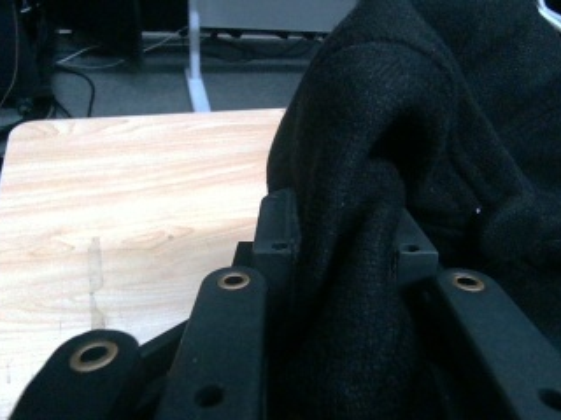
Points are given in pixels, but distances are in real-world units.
> The point at (376, 361) is how far from the point at (244, 70)? Answer in a sentence.
It comes to 199.1 centimetres.
> Depth of the point at (97, 258) minus depth of the point at (451, 277)? Tell me briefly.
Roughly 24.7 centimetres.
> Hey, which is nearer the camera, the point at (244, 70) or the point at (114, 137)? Tell me briefly.
Looks like the point at (114, 137).
> How far away from the viewer does the point at (169, 301) sit? Tell me briefly.
Close to 30.2 centimetres.
> What's the straight distance from the point at (169, 301) over to the point at (142, 291)? Tell me briefly.
Looks like 2.3 centimetres.
> I'd like the distance from the camera to the point at (376, 361). Tell me briefly.
Somewhere near 6.7 centimetres.
